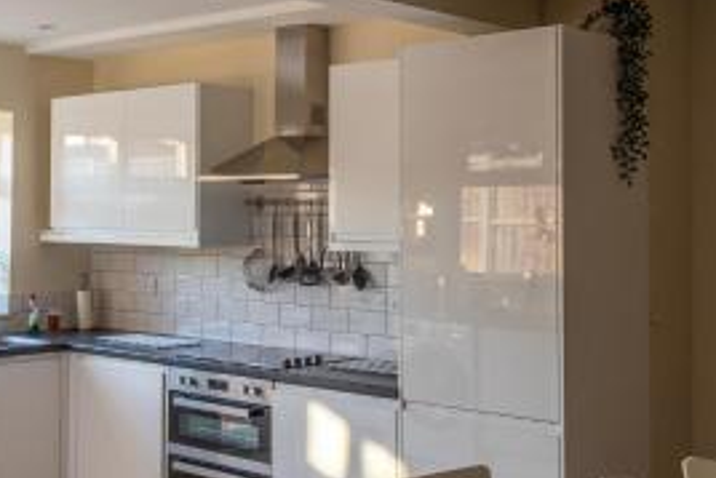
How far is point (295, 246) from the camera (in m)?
5.324
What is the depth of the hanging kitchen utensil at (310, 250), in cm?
526.0
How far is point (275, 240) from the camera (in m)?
5.480
